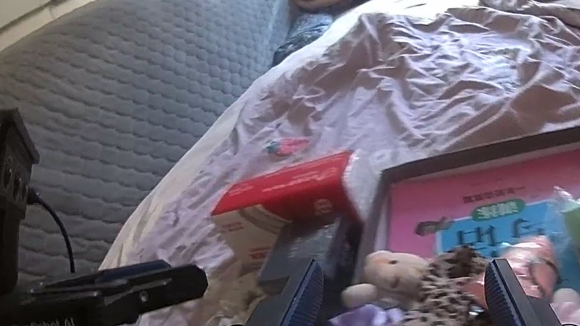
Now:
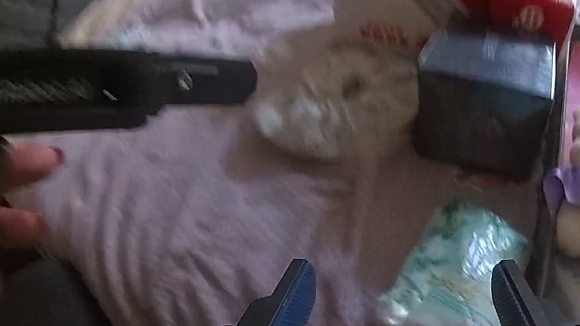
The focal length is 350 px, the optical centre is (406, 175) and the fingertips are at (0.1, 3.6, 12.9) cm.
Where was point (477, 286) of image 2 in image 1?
out of view
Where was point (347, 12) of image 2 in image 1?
[237, 246]
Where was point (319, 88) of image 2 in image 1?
[230, 307]
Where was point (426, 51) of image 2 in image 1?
[263, 268]
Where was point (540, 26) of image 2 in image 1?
[331, 207]
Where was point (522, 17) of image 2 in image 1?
[317, 207]
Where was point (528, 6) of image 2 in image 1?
[316, 200]
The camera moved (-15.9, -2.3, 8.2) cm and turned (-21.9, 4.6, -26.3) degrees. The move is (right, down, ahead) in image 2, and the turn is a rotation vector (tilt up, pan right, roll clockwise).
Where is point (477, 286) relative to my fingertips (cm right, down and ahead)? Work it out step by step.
Same point in image 1: out of view, so can't triangulate
Estimated depth ≈ 13.9 cm
Right of the camera ≈ 3.0 cm
Down from the camera ≈ 4.7 cm
Offset = (right, down, depth) − fingertips = (3.0, 4.7, 13.9) − (0.1, 3.6, 12.9) = (2.9, 1.1, 1.0) cm
Would closing now pinch that exact spot? maybe
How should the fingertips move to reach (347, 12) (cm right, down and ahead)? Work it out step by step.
Same point in image 1: (237, 246)
Lens distortion: too large to triangulate
Estimated depth ≈ 24.5 cm
Right of the camera ≈ -4.5 cm
Down from the camera ≈ -12.5 cm
Offset = (right, down, depth) − fingertips = (-4.5, -12.5, 24.5) − (0.1, 3.6, 12.9) = (-4.6, -16.1, 11.6) cm
Would closing now pinch that exact spot? no
